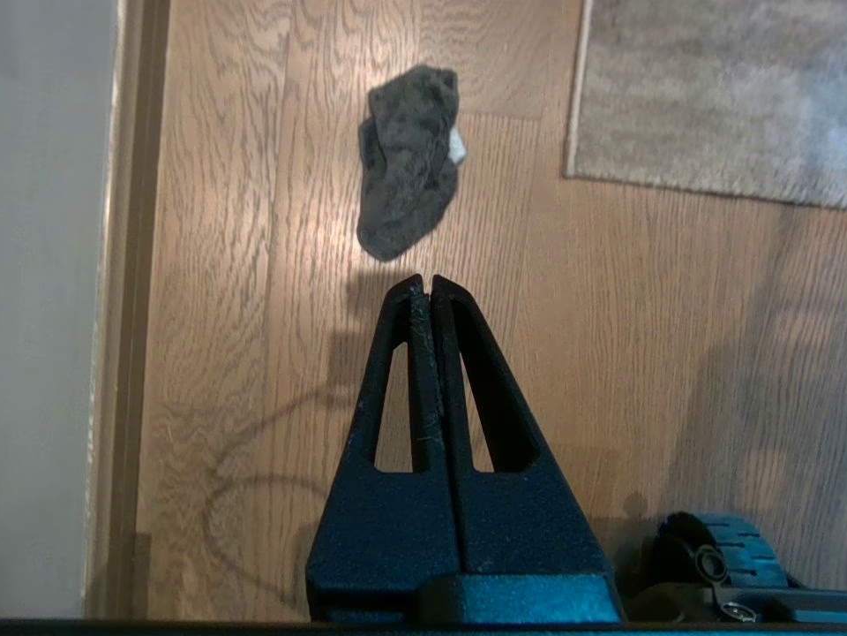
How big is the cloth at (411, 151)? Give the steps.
Actual size ≈ 16.4 cm
Edges: (410, 248), (412, 67)
Size in pixels = sqrt((412 - 410)^2 + (248 - 67)^2) = 181 px
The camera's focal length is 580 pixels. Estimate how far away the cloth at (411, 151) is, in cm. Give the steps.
Depth = focal length * actual size / size in pixels = 580 * 16.4 / 181 = 52.6 cm
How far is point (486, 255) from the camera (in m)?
0.582
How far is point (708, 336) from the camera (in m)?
0.595
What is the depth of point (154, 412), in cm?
59.0
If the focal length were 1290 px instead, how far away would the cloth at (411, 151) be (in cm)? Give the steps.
Depth = focal length * actual size / size in pixels = 1290 * 16.4 / 181 = 116.9 cm
